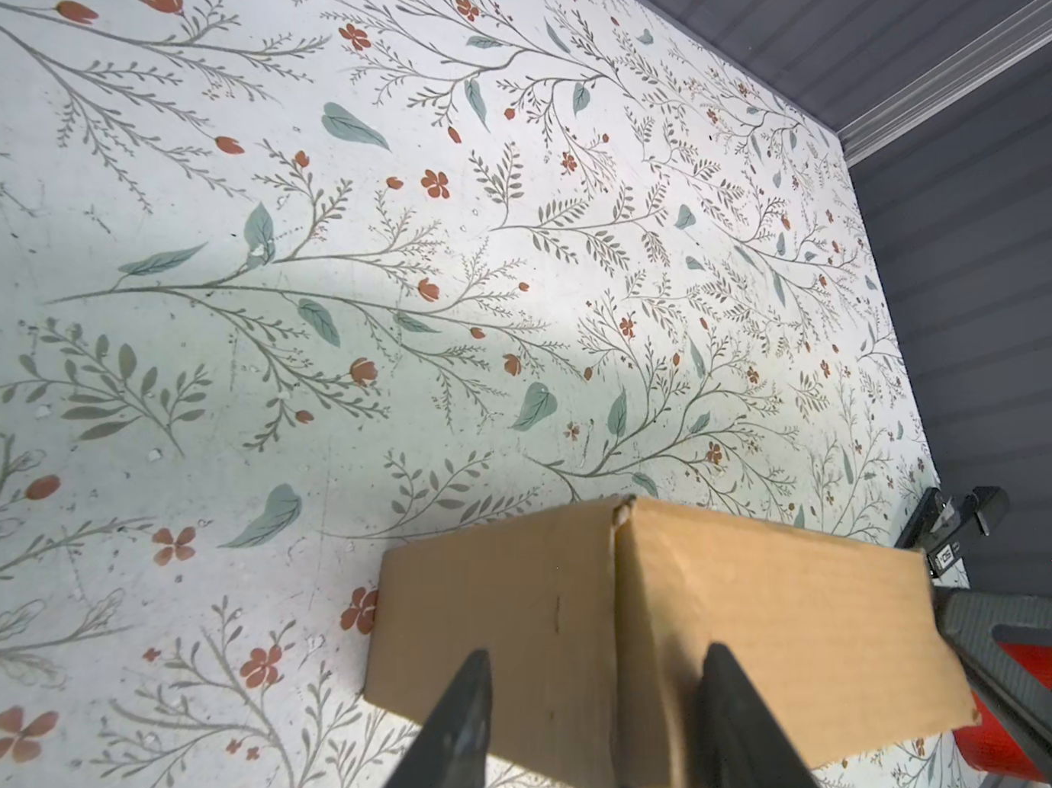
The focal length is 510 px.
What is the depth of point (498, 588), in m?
0.131
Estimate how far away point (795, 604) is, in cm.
12.1
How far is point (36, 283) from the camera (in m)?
0.168
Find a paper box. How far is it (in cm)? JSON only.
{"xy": [596, 591], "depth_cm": 9.9}
